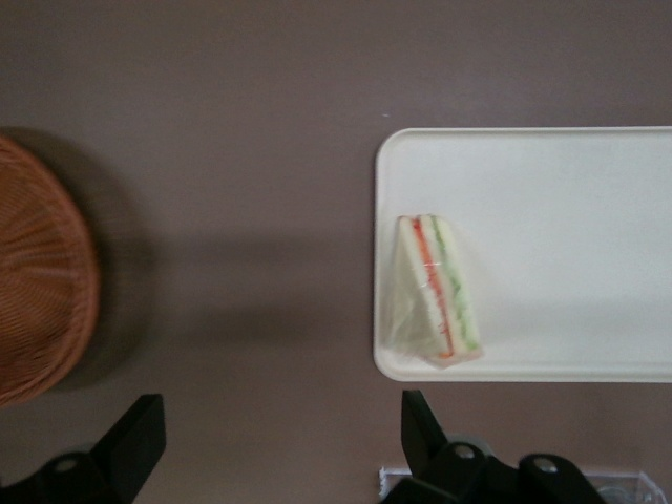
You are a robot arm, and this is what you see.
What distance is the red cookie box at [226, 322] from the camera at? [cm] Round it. No red cookie box in this image.
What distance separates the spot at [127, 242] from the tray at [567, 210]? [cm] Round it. 46
